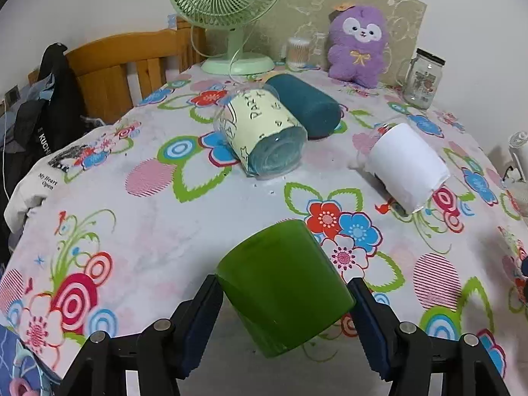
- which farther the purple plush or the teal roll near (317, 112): the purple plush
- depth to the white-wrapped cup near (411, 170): 18 cm
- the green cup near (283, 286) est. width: 4 cm
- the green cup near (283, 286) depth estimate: 8 cm
